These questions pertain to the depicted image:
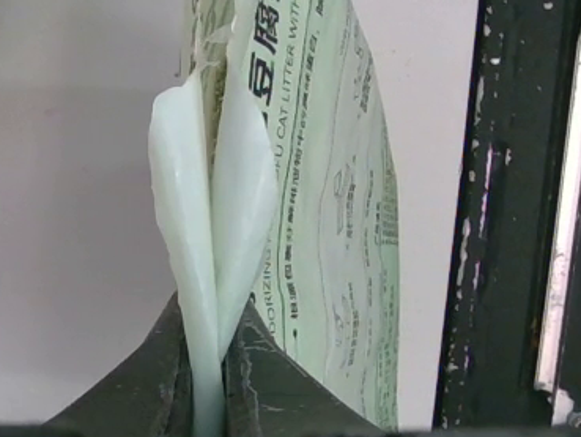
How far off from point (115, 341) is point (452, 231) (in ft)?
0.739

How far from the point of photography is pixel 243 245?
0.113m

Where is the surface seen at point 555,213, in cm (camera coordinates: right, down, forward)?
(14.7, -0.3, 39.6)

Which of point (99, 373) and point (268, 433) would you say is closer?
point (268, 433)

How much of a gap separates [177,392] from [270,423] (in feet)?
0.055

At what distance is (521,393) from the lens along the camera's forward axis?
16.09 inches

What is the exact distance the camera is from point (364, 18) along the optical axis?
0.399m

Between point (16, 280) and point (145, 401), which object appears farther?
point (16, 280)

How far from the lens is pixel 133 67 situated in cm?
41.9

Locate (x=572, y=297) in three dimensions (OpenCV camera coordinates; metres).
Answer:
(0.157, 0.044, 0.398)

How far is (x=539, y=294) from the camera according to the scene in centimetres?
40.2

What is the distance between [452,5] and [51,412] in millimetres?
366

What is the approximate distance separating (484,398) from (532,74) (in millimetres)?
188

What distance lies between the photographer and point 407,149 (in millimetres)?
404

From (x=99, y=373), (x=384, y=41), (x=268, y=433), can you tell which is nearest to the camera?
(x=268, y=433)

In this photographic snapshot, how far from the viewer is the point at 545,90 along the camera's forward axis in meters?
0.390

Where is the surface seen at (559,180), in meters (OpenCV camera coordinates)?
(0.148, -0.021, 0.394)

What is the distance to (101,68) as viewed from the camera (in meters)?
0.422

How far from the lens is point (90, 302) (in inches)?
17.33

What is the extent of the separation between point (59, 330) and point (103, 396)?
38.8 centimetres

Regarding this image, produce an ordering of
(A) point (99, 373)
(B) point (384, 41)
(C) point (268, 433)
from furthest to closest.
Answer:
(A) point (99, 373)
(B) point (384, 41)
(C) point (268, 433)

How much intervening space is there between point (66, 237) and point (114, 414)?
382 mm
